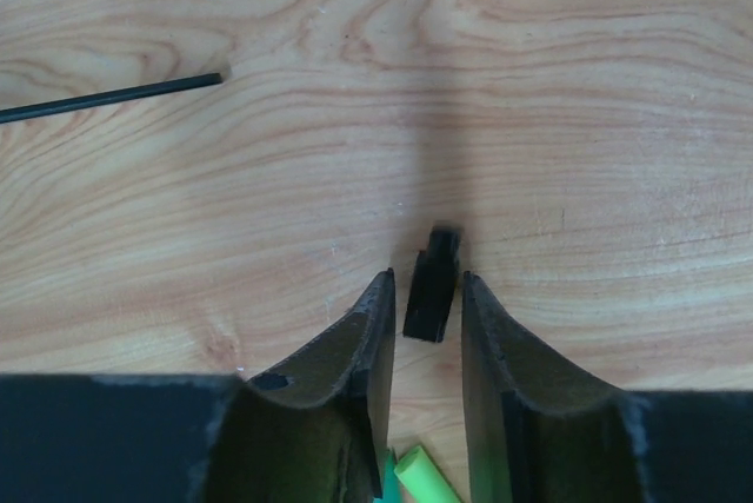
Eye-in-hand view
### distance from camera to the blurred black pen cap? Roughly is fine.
It's 0.15 m away.

